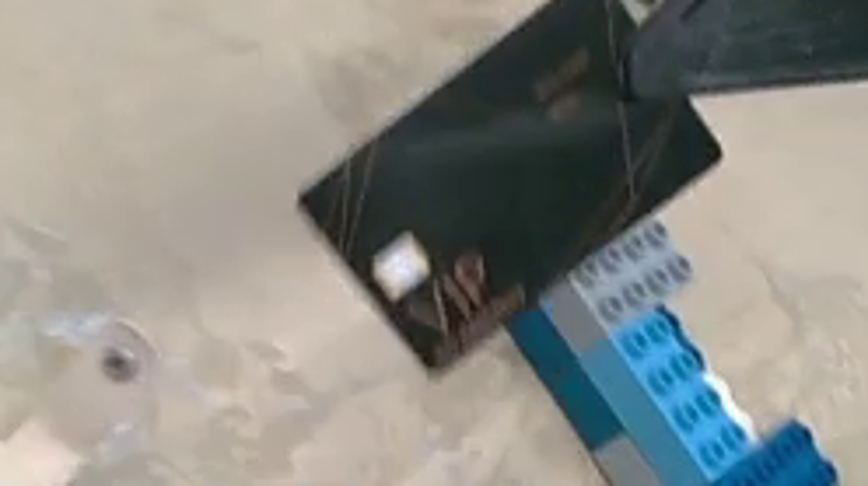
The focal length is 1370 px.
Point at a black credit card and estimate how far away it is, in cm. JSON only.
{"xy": [530, 159], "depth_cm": 29.7}
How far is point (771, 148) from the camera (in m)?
0.671
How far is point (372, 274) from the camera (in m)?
0.305
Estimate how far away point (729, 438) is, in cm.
49.5
